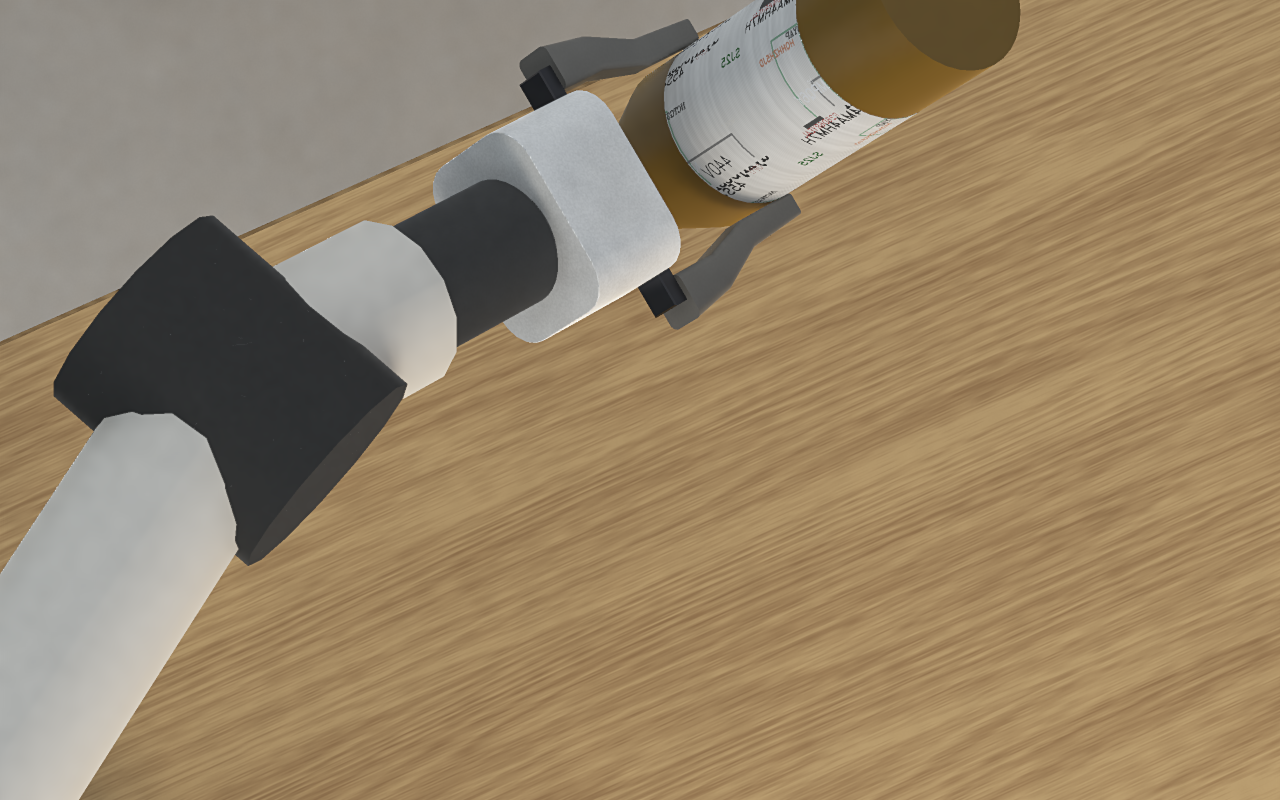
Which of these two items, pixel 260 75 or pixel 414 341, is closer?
pixel 414 341

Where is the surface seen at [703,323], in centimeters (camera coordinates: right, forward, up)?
(2.4, 153.1, 2.9)

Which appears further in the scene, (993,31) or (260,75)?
(260,75)

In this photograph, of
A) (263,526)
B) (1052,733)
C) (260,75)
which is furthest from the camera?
(260,75)

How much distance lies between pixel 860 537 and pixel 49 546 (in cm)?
44.7

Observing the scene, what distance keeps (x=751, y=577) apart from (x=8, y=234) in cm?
78.1

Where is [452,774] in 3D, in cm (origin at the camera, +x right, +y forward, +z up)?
(-7.1, 151.4, -14.2)

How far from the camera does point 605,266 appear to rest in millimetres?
1262

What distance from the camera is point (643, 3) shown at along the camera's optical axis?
2193 mm

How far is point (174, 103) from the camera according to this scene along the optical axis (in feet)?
7.177

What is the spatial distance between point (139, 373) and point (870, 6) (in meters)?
0.260

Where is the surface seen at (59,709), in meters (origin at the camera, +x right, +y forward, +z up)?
(-0.166, 1.140, -0.089)

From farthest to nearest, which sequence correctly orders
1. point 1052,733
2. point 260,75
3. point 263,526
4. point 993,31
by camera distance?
1. point 260,75
2. point 1052,733
3. point 993,31
4. point 263,526

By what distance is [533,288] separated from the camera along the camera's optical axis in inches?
49.64

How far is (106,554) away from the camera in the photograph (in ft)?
3.779

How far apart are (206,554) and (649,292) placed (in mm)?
207

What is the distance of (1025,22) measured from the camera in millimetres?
1542

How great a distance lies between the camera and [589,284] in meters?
1.264

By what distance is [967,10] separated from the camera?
126.4cm

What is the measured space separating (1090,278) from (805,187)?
0.377 ft

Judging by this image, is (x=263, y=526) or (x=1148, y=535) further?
(x=1148, y=535)

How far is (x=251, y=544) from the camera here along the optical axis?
3.855 feet

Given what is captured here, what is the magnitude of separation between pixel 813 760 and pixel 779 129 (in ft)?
1.024
